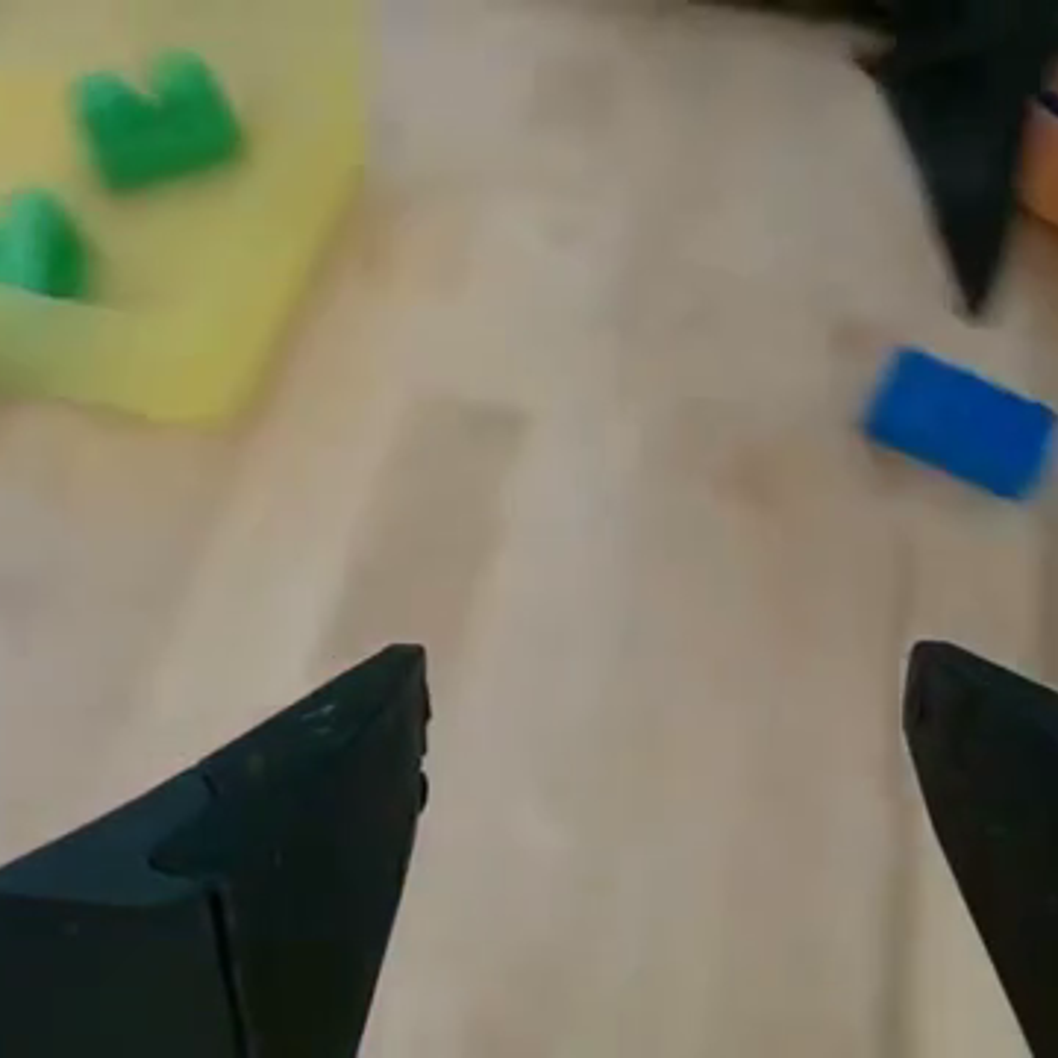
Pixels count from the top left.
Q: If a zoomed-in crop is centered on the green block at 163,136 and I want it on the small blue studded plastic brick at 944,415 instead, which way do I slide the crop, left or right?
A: right
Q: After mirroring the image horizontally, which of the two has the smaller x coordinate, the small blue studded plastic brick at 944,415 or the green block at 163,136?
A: the small blue studded plastic brick
